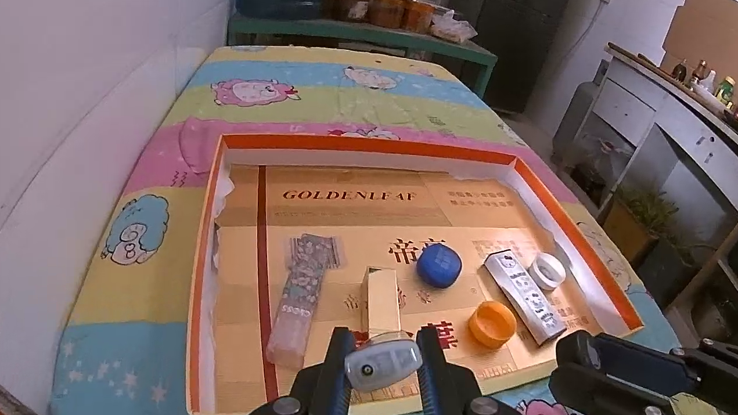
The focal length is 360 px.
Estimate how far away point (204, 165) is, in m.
0.284
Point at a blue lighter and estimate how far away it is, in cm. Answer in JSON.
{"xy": [381, 364], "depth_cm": 9.9}
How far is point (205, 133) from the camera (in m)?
0.319
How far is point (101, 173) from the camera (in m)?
0.210
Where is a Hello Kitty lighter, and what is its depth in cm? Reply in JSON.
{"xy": [524, 299], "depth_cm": 23.6}
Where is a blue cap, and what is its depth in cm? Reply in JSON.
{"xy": [437, 265], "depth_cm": 23.5}
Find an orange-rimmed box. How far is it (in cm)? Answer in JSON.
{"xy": [576, 237], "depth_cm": 28.8}
